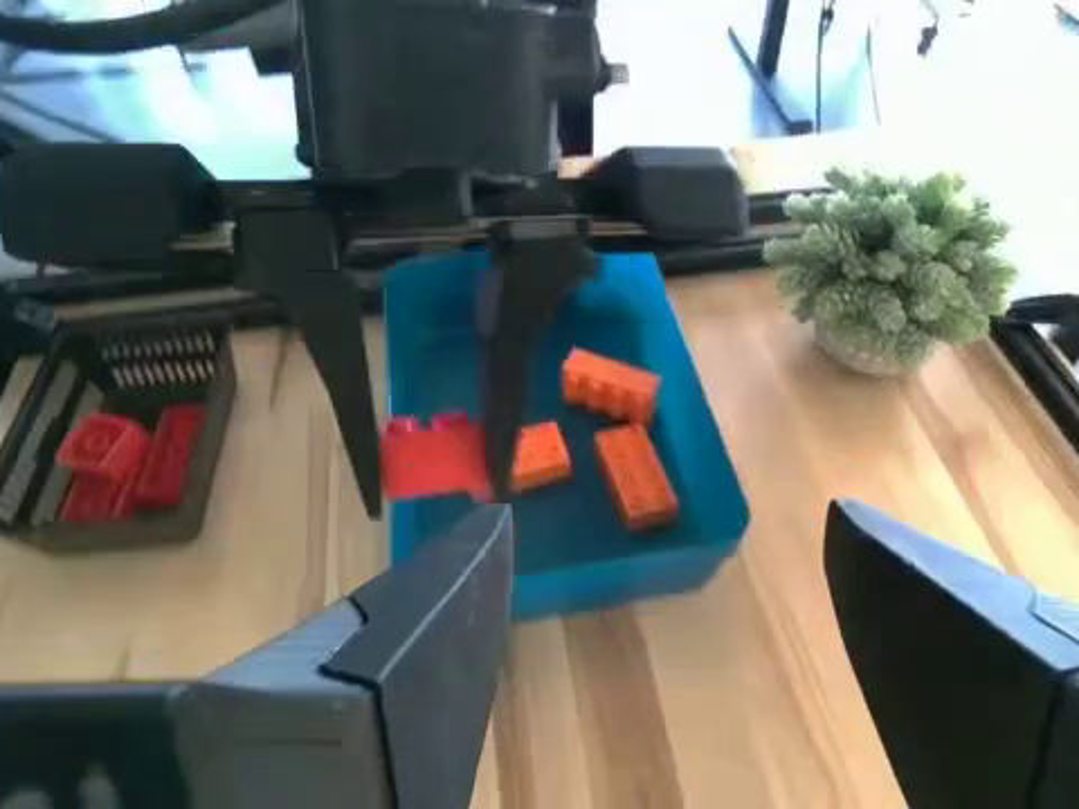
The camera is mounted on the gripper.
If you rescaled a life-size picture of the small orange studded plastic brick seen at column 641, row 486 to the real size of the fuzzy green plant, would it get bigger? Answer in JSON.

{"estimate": "yes"}

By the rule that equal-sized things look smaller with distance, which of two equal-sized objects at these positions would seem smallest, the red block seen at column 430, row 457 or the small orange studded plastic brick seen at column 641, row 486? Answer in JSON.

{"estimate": "the small orange studded plastic brick"}

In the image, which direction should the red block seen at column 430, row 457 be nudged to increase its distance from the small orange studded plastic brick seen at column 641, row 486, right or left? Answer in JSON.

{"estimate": "left"}

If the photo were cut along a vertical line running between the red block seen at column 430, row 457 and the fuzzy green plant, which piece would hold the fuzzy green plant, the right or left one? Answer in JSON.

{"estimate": "right"}

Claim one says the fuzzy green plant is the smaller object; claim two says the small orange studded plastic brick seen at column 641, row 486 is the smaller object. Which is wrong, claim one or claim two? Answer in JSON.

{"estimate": "claim one"}

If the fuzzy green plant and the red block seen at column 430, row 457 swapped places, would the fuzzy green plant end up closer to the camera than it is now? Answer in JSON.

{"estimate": "yes"}

